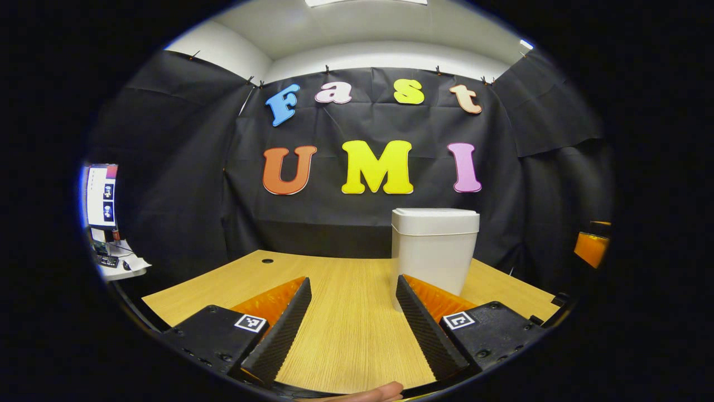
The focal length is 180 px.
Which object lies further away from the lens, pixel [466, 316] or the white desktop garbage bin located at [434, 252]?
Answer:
white desktop garbage bin located at [434, 252]
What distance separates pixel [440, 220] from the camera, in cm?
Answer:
30.1
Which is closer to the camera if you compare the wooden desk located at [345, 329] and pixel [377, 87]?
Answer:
wooden desk located at [345, 329]
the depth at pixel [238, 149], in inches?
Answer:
31.5
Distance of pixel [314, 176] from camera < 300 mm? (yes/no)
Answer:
no
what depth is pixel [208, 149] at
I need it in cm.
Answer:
65.8
